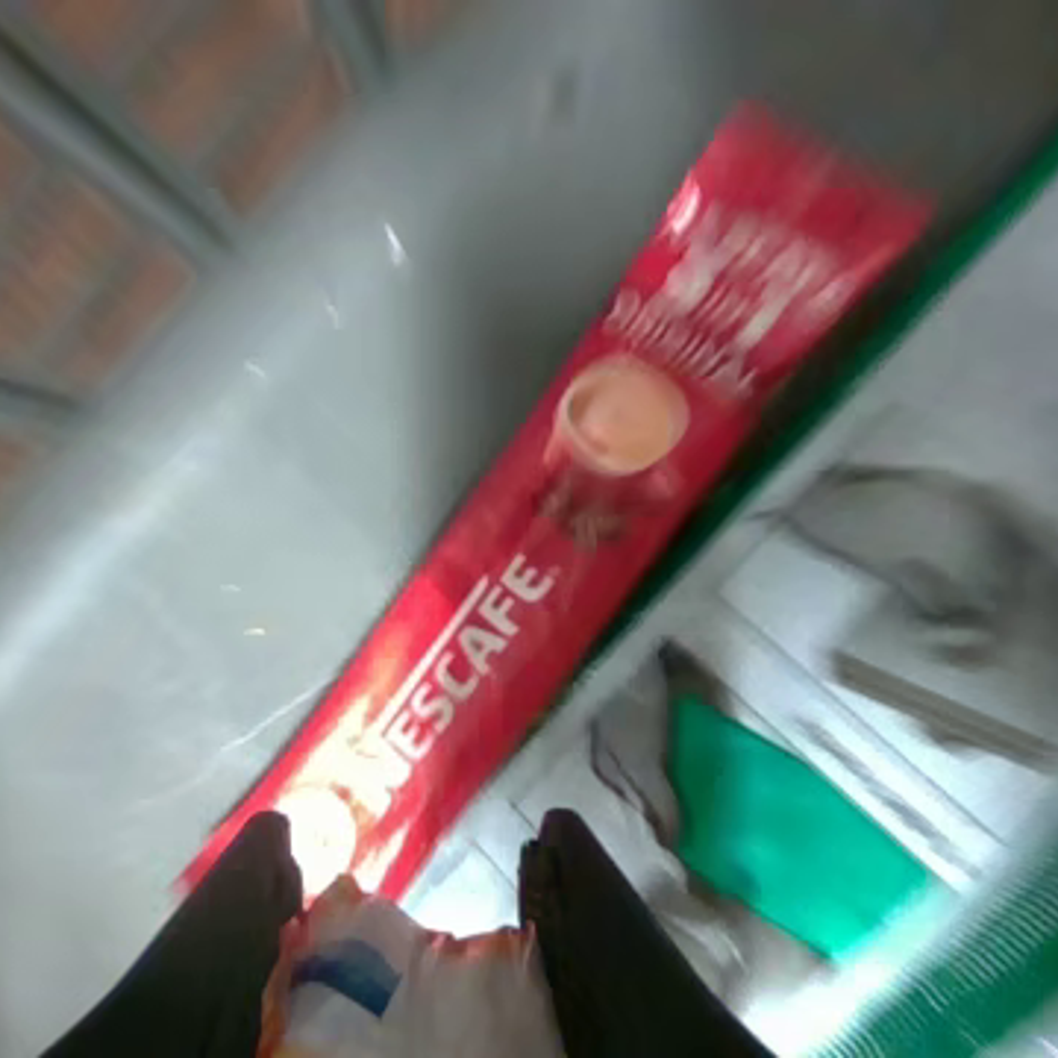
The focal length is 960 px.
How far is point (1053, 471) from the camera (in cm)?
14.6
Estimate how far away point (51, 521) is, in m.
0.18
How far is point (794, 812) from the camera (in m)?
0.15
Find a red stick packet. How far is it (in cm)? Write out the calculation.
Position in the image: (786, 230)
Edges: (476, 488), (624, 595)
Size in the image = sqrt((624 - 476)^2 + (595 - 488)^2) = 183 px
Physical size: about 3.1 cm
Depth = focal length * physical size / size in the image = 960 * 3.1 / 183 = 16.3 cm
